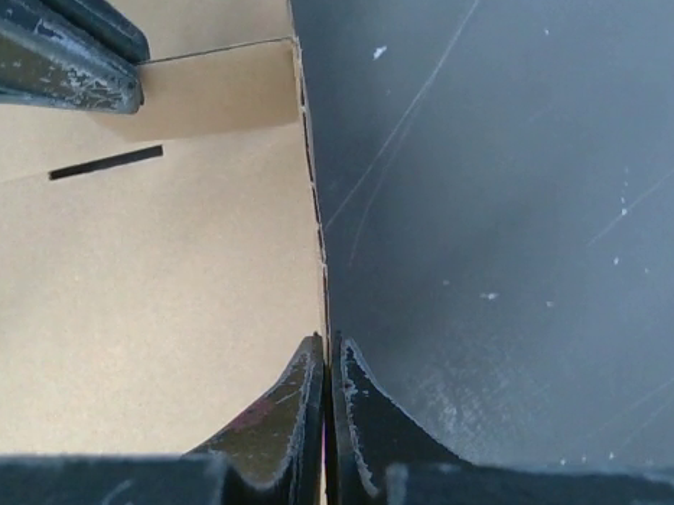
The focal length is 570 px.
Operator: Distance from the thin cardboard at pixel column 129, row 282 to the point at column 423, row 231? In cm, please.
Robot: 12.6 centimetres
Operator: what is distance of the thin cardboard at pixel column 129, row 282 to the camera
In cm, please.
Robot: 23.8 centimetres
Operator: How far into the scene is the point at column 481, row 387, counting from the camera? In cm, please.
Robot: 23.9 centimetres
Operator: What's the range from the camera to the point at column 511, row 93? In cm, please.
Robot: 23.6 centimetres
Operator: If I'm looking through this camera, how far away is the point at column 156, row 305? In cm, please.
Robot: 23.8 centimetres
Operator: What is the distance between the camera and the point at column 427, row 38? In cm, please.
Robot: 23.9 centimetres
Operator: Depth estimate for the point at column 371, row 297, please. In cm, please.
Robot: 24.2 centimetres
